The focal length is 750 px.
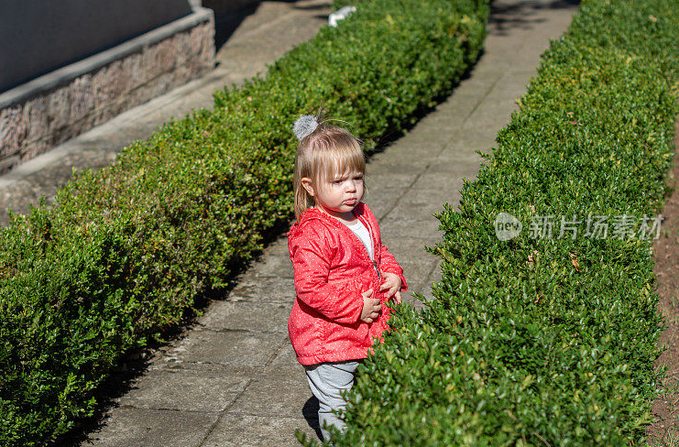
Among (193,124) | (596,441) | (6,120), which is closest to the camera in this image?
(596,441)

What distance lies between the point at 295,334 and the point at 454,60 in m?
7.33

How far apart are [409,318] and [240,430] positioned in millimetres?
1439

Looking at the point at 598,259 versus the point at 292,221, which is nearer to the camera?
the point at 598,259

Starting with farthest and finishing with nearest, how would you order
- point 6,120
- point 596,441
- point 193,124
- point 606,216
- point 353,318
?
1. point 6,120
2. point 193,124
3. point 606,216
4. point 353,318
5. point 596,441

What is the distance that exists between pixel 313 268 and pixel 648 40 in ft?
19.9

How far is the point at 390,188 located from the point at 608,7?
14.0 ft

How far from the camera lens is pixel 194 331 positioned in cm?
500

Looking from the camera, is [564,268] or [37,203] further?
[37,203]

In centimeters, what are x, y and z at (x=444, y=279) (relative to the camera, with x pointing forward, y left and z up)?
(340, -48, -26)

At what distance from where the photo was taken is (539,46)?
1249 cm

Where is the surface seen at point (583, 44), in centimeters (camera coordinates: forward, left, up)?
(763, -247, 182)

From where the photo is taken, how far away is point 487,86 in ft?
34.3

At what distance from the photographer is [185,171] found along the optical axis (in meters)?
5.15

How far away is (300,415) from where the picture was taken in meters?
4.02

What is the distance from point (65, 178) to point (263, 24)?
7.83 metres

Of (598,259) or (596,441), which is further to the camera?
(598,259)

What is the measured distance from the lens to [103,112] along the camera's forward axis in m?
9.55

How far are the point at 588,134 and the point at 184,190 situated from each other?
271 centimetres

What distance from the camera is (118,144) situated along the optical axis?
8.81 metres

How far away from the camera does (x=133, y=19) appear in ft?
34.1

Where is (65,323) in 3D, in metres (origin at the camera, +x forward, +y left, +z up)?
(3.80, 1.40, -0.51)

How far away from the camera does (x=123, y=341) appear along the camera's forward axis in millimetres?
4293
